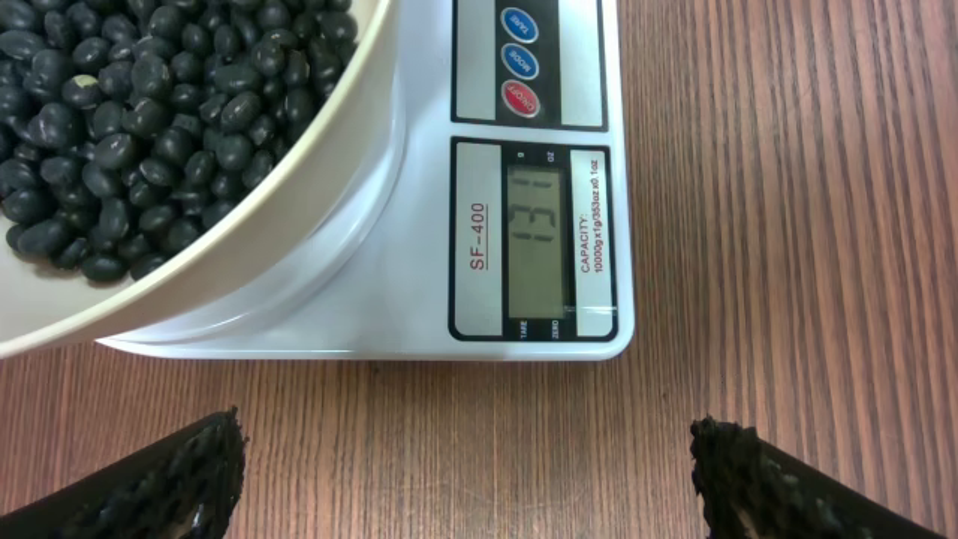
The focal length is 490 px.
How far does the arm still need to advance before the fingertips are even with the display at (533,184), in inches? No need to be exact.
4 in.
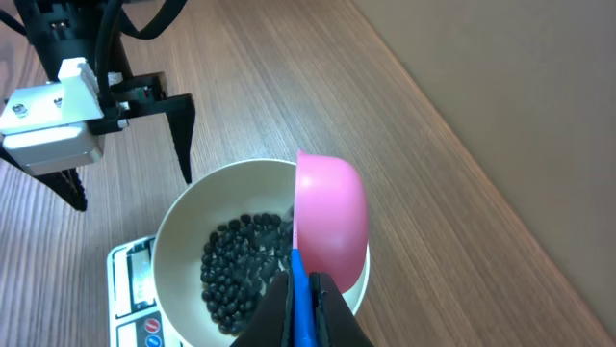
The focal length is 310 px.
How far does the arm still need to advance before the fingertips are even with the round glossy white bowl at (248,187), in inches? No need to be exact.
8 in.
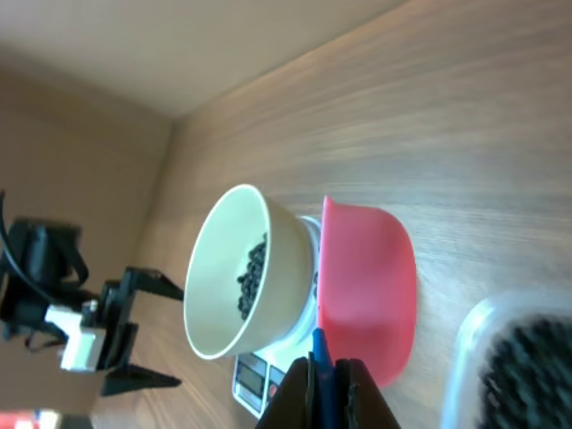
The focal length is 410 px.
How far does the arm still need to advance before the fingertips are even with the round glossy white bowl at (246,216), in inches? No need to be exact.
13 in.
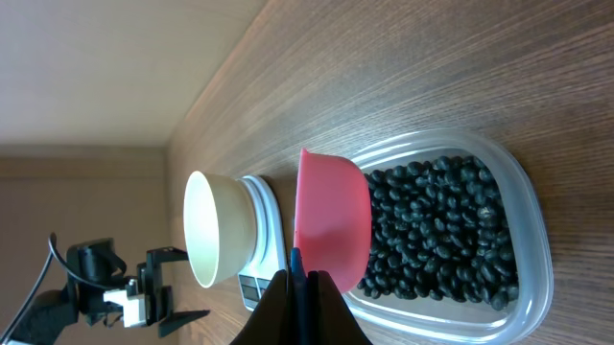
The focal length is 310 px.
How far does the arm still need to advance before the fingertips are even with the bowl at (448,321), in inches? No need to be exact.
2 in.
